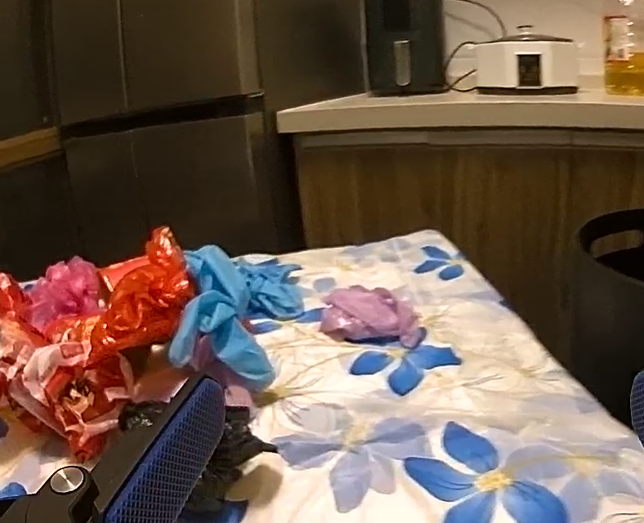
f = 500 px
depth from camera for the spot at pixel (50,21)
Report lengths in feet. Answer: 4.1
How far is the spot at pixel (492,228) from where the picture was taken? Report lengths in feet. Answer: 3.3
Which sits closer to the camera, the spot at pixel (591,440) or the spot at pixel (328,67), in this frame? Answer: spot at pixel (591,440)
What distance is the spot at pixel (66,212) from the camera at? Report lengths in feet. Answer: 4.9
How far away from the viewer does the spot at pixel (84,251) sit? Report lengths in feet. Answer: 4.7
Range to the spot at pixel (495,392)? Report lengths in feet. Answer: 1.1
